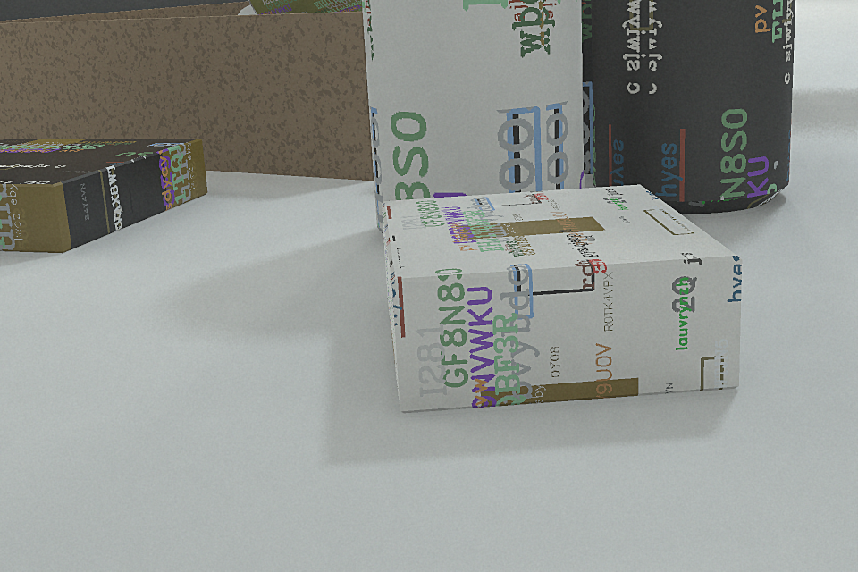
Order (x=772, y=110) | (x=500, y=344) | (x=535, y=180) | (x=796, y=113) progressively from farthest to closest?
(x=796, y=113)
(x=772, y=110)
(x=535, y=180)
(x=500, y=344)

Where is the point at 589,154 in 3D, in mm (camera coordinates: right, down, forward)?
(71, -58, 493)

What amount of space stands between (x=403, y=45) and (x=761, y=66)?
0.13 meters

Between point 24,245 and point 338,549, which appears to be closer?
point 338,549

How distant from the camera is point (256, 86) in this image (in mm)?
530

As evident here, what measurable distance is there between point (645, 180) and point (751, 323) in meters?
0.13

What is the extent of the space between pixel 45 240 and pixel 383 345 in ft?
0.58

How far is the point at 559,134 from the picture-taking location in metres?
0.36

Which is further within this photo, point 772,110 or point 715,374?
point 772,110

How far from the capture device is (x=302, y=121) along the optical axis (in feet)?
1.71

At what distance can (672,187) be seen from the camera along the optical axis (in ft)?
1.32

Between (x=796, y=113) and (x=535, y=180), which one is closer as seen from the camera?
(x=535, y=180)

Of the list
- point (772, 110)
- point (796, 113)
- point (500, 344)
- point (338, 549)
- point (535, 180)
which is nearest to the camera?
point (338, 549)

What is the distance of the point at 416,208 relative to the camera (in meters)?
0.30

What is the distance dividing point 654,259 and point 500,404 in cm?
4.5

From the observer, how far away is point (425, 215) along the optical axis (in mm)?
289

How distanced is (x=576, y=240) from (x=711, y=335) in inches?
1.48

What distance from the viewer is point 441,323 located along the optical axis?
0.766 feet

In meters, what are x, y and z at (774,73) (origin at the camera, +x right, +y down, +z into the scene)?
(0.123, -0.075, 0.397)

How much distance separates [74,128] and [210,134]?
0.10 meters

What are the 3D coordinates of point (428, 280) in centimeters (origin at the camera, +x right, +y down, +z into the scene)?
(0.0, -0.1, 23.1)

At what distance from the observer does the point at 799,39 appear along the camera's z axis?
1.17 m

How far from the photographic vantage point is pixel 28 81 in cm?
61.5
